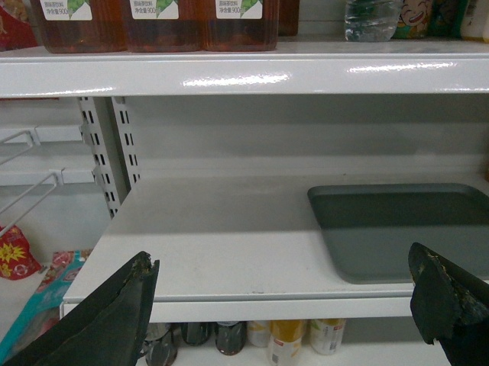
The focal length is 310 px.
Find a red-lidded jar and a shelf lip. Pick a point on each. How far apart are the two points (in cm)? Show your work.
Red-lidded jar: at (73, 26), depth ≈ 27.0 cm
Shelf lip: at (326, 66), depth ≈ 24.5 cm
Offset across the image ≈ 22.1 cm
Depth offset = 27.0 - 24.5 = 2.5 cm
Straight-line distance = √(offset across the image² + depth offset²) = √(22.1² + 2.5²) = 22.2 cm
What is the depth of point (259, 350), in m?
0.62
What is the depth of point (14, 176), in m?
0.64
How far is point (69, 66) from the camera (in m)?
0.24
